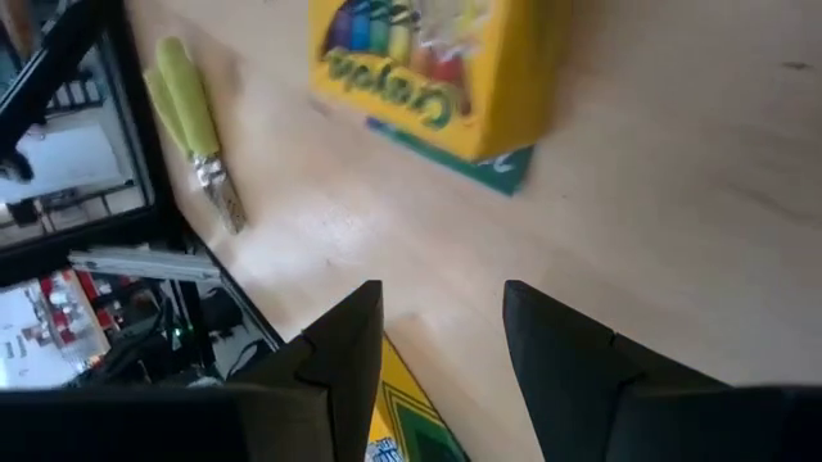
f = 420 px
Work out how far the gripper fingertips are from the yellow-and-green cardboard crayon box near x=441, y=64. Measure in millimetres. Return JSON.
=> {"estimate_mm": 58}
